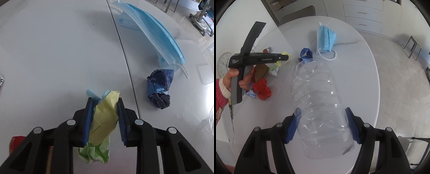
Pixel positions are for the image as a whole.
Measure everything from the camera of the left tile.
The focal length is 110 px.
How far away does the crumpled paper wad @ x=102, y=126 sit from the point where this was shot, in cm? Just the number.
9.8

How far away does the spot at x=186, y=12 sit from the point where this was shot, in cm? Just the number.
148.0

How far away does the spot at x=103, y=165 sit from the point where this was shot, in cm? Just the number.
11.9

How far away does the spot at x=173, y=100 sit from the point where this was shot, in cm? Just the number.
14.8

